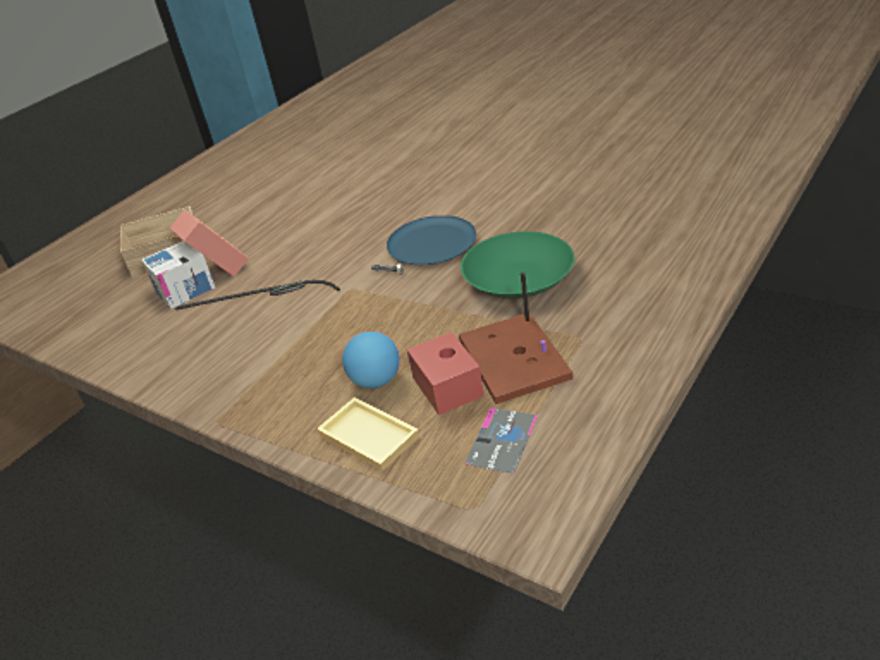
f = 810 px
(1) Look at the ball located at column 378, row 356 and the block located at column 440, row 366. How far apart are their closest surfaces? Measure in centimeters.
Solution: 1.1 centimetres
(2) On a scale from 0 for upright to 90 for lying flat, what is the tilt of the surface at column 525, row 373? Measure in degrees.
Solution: 89°
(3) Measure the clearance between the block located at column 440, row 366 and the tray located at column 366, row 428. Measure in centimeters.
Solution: 3.7 centimetres
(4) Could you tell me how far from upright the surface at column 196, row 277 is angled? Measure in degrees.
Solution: 0°
